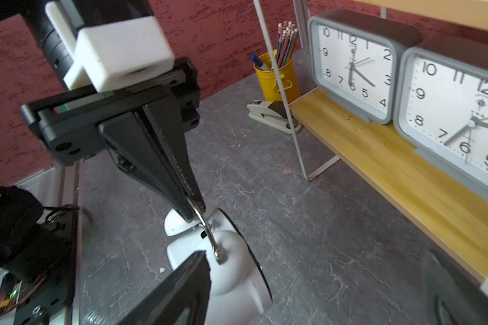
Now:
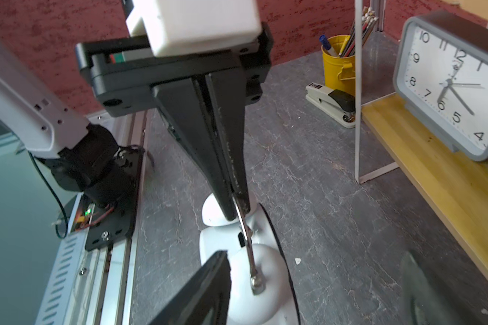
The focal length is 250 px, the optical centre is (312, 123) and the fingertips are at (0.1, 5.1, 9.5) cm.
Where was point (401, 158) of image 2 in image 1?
[330, 142]
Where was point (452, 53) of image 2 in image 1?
[347, 39]
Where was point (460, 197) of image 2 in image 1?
[378, 158]
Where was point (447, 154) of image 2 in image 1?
[364, 126]
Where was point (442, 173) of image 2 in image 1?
[361, 142]
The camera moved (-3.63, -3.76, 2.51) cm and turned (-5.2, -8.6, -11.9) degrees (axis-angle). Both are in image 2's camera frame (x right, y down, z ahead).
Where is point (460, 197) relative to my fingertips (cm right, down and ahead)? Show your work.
In image 1: (378, 158)
Lens distortion: small
Without the rotation = (378, 158) rotated by (5.2, 8.6, 11.9) degrees = (412, 154)
Parallax in x = 412 − 460 = -48 px
Pixels from centre = 412 − 312 = 100 px
Depth = (focal length × move right − pixels from centre × move ahead) ÷ parallax = (250 × (-3.63) − 100 × 2.51) ÷ (-48) = (-907.5 − 251) ÷ (-48) = -1158.5 ÷ (-48) = 24.1 cm
Right of the camera ≈ 14.3 cm
Down from the camera ≈ 6.7 cm
From the fingertips = (right, down, depth) − fingertips = (14.3, 6.7, 24.1) − (0.1, 5.1, 9.5) = (14.2, 1.6, 14.6) cm
Between the fingers? no
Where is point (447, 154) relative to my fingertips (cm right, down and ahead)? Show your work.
In image 1: (364, 126)
Lens distortion: small
Without the rotation = (364, 126) rotated by (5.2, 8.6, 11.9) degrees = (405, 118)
Parallax in x = 405 − 447 = -42 px
Pixels from centre = 405 − 312 = 93 px
Depth = (focal length × move right − pixels from centre × move ahead) ÷ parallax = (250 × (-3.63) − 93 × 2.51) ÷ (-42) = (-907.5 − 233.43) ÷ (-42) = -1140.93 ÷ (-42) = 27.2 cm
Right of the camera ≈ 14.8 cm
Down from the camera ≈ 3.1 cm
From the fingertips = (right, down, depth) − fingertips = (14.8, 3.1, 27.2) − (0.1, 5.1, 9.5) = (14.7, -2.0, 17.7) cm
Between the fingers? no
